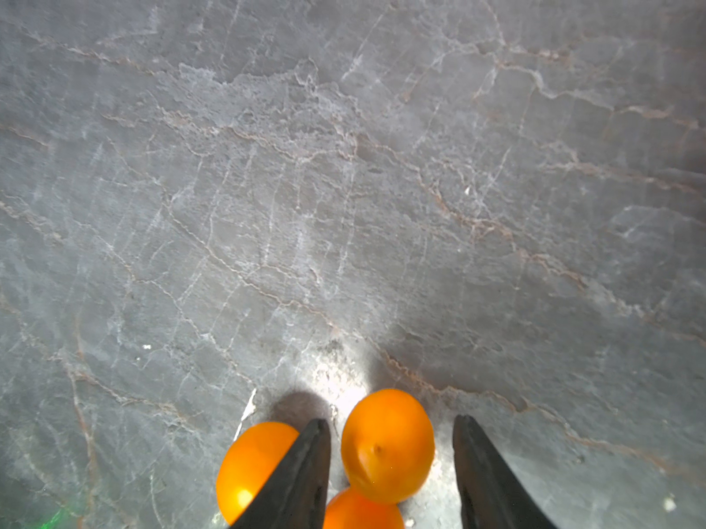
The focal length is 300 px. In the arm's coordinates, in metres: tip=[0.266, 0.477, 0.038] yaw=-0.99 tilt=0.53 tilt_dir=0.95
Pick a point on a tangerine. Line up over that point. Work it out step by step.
Tangerine: pixel (388, 432)
Going straight down, the gripper lands at: (392, 433)
Error right in the image: about -0.001 m
Error up in the image: about 0.001 m
Image right, in the arm's axes = (cos(yaw), sin(yaw)) = (cos(-0.99), sin(-0.99)) = (0.549, -0.836)
Image up, in the arm's axes = (-sin(yaw), cos(yaw)) = (0.836, 0.549)
Move = error right * image right + error up * image up = -0.001 * (0.549, -0.836) + 0.001 * (0.836, 0.549) = (0.000, 0.001) m
Goal = tip + move = (0.266, 0.477) + (0.000, 0.001) = (0.266, 0.478) m
Distance to move = sqrt(0.000^2 + 0.001^2) = 0.001 m
Lined up already (within 0.02 m)? 0.001 < 0.02, so yes
